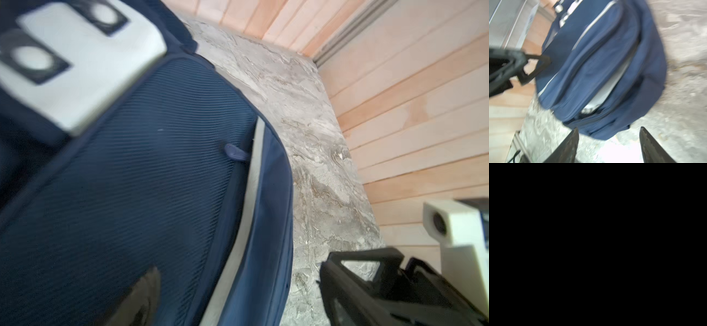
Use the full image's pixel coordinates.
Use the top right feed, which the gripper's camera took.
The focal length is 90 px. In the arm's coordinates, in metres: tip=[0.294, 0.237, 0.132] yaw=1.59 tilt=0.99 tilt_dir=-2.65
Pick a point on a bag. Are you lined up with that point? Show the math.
Bag: pixel (604, 56)
Spot straight below the gripper: (641, 124)
Error right in the picture ≈ -0.011 m
Error up in the picture ≈ 0.095 m
Picture right, in the arm's axes = (cos(yaw), sin(yaw)) = (cos(1.59), sin(1.59)) = (-0.019, 1.000)
Picture up, in the arm's axes = (-sin(yaw), cos(yaw)) = (-1.000, -0.019)
Move = error right × picture right + error up × picture up = -0.011 × (-0.019, 1.000) + 0.095 × (-1.000, -0.019) = (-0.095, -0.013) m
New position = tip + move = (0.294, 0.237) + (-0.095, -0.013) = (0.199, 0.224) m
Length of the move = √((-0.095)² + (-0.013)²) = 0.096 m
Lined up (within 0.02 m)? 0.096 ≥ 0.02, so no
